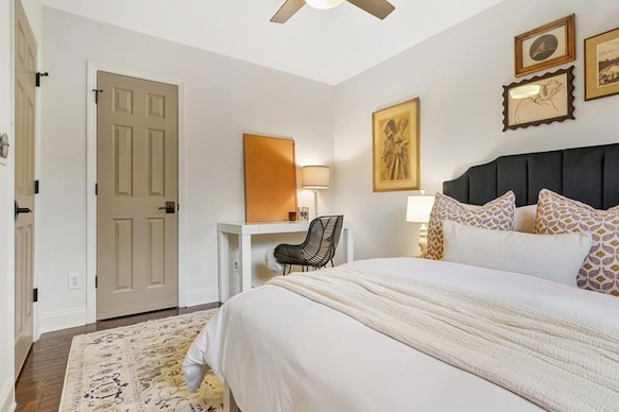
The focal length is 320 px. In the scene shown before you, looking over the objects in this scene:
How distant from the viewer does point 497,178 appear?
2.38 meters

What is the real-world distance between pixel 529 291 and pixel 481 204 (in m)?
1.47

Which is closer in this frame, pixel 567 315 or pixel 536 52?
pixel 567 315

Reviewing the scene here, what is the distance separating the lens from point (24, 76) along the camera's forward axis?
204 cm

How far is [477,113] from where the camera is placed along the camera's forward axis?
2666 mm

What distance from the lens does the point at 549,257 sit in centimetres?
142

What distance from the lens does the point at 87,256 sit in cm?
270

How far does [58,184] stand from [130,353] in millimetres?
1494

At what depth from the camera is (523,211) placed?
1.99 meters

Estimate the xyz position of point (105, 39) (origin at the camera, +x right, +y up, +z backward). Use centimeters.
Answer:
(-178, 145, -282)

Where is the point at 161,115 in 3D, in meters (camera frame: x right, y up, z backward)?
(-1.40, 0.86, -3.07)

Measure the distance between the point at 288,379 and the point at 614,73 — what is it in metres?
2.56

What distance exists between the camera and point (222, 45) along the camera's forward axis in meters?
3.24

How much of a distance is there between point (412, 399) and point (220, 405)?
1269 mm

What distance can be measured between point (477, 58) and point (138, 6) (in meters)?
2.84

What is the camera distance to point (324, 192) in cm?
425

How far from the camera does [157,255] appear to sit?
303cm

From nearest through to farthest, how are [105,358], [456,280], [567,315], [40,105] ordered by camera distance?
[567,315], [456,280], [105,358], [40,105]

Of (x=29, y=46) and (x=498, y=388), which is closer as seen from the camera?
(x=498, y=388)

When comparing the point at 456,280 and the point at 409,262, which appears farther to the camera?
the point at 409,262

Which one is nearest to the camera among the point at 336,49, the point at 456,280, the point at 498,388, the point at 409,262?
the point at 498,388

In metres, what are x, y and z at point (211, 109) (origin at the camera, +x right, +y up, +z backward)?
(-1.01, 1.00, -3.34)

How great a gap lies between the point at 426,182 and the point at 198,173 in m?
2.26
